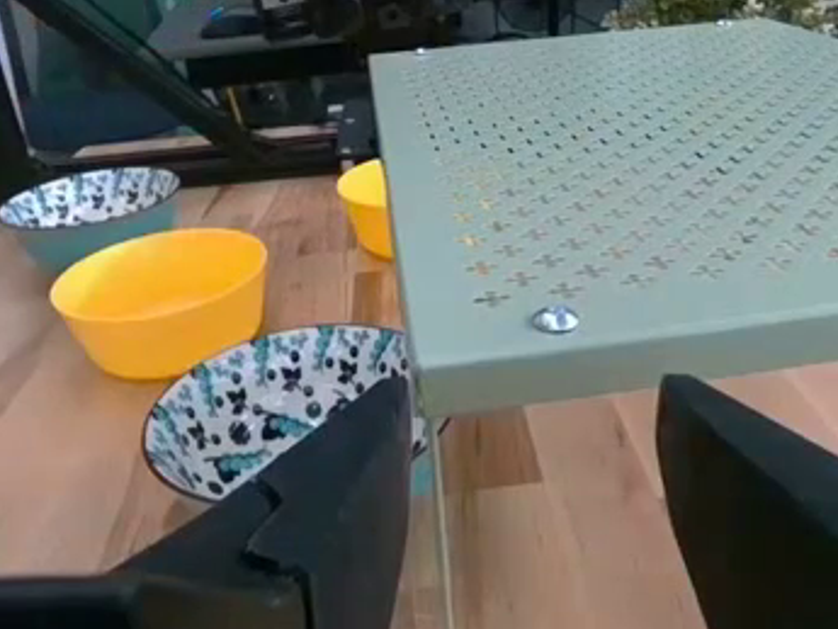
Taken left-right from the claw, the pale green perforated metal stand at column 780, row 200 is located 2.8 inches to the right.
